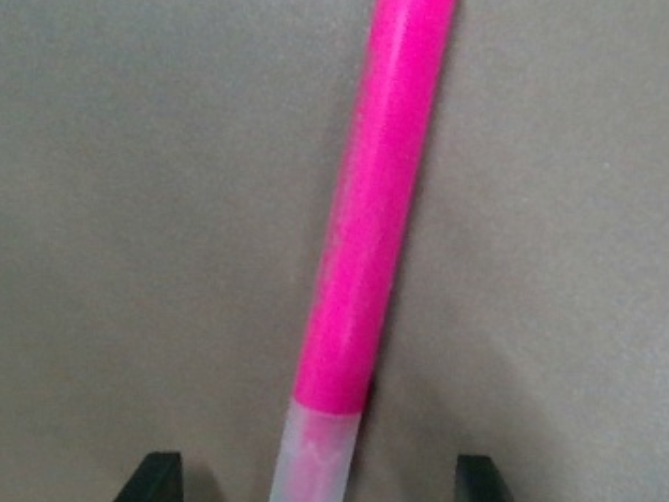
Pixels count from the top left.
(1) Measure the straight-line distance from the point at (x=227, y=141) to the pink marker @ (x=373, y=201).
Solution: 3.8 centimetres
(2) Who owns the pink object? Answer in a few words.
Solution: Can't tell from the photo.
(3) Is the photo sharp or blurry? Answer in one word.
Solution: Blurry
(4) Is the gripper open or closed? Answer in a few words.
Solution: It is open.
